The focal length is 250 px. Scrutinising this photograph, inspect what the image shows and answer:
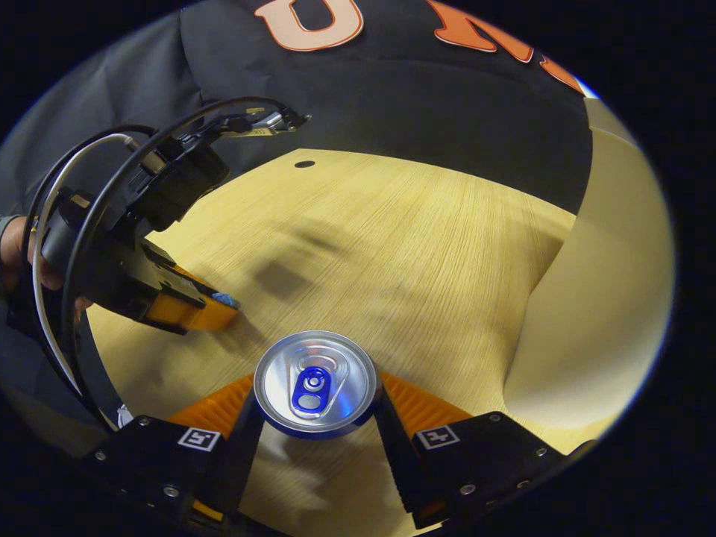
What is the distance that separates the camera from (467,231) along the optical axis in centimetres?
36.2

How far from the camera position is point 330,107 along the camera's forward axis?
0.52 metres

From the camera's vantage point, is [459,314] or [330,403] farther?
[459,314]

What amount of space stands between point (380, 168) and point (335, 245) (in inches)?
12.35

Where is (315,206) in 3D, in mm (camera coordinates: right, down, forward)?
(-75, -127, 417)

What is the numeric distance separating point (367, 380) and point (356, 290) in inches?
6.77

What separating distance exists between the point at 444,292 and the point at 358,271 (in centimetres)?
11.2

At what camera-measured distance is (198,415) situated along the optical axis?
72mm

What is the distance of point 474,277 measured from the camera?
292 millimetres

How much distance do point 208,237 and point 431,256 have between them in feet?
1.25

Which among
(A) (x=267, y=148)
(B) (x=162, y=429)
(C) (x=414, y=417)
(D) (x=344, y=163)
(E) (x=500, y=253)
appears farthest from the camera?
(A) (x=267, y=148)

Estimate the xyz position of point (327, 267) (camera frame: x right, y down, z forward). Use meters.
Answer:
(-0.039, -0.002, 0.310)

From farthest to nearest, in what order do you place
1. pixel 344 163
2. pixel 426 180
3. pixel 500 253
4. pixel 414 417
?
pixel 344 163 > pixel 426 180 > pixel 500 253 > pixel 414 417

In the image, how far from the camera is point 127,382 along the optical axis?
16.2 centimetres

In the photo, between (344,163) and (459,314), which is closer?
(459,314)

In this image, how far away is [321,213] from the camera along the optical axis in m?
0.40

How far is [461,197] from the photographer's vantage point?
0.44m

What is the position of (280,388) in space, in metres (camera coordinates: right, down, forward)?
(-0.037, 0.070, 0.103)

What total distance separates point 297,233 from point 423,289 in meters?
0.21

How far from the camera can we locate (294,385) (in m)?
0.11

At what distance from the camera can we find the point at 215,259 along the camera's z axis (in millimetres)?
326

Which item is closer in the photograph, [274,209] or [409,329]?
[409,329]

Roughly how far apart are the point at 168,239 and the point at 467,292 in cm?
54.7
